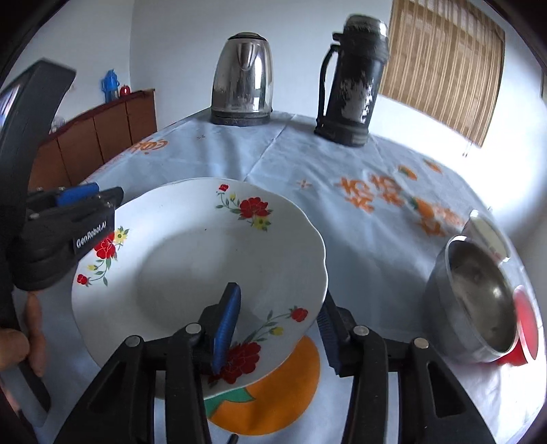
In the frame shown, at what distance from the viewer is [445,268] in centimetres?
12.3

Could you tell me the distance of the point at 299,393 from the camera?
10.9 cm

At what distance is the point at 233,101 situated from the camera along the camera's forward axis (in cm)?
42.0

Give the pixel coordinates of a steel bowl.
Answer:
(479, 301)

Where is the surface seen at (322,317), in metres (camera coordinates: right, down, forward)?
(0.024, 0.041, 0.098)

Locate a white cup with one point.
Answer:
(487, 232)

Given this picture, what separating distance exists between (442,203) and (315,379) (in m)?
0.411

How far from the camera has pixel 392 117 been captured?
52.75 inches

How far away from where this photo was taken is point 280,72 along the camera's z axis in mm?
1318

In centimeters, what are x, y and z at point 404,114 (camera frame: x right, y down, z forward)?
(106.5, -100.3, 128.5)

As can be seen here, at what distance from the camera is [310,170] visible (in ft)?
1.032

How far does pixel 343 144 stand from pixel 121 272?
0.471 metres

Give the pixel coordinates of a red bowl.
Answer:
(527, 328)

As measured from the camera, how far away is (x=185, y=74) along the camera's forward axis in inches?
57.16

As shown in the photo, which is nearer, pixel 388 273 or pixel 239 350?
pixel 239 350

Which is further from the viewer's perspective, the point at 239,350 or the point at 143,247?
the point at 143,247

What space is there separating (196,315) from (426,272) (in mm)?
239

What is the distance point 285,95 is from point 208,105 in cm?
77.1

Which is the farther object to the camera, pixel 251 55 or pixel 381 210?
pixel 251 55

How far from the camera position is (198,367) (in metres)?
0.062
